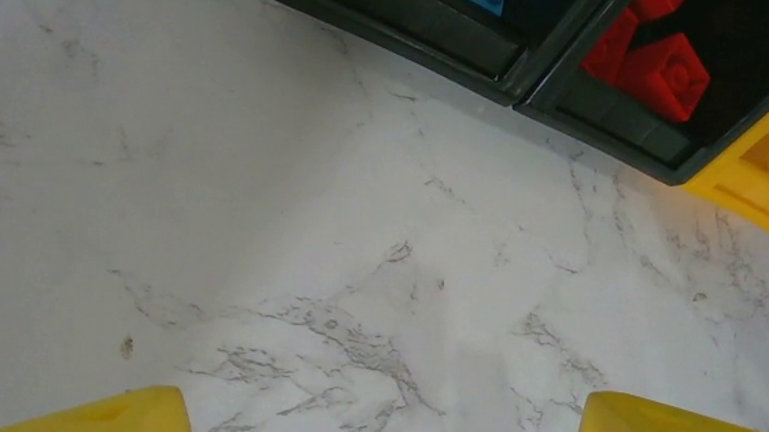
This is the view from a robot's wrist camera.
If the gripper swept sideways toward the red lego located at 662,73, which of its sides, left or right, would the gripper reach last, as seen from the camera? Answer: Right.
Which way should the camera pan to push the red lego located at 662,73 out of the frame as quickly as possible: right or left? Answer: Left.
